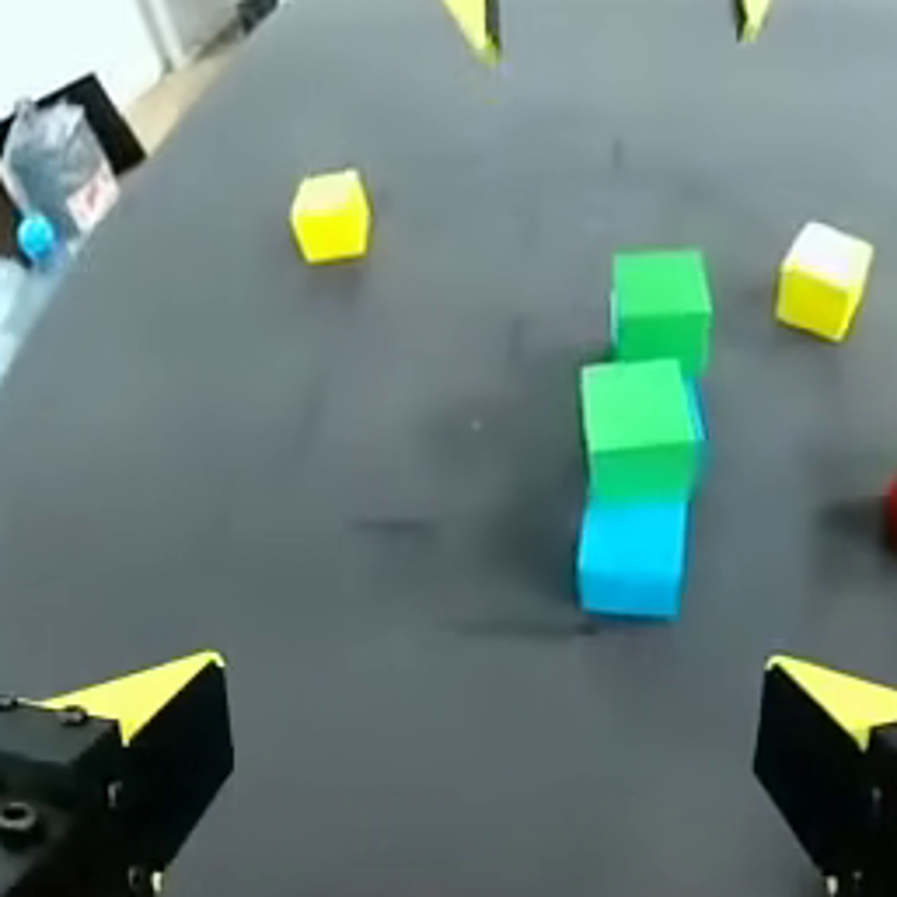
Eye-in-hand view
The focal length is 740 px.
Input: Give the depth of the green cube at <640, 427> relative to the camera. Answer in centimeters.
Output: about 19.7 cm
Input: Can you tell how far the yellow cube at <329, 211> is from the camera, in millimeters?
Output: about 341 mm
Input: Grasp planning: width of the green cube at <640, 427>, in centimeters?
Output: about 3.2 cm
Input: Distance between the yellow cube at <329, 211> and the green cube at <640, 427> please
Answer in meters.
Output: about 0.211 m
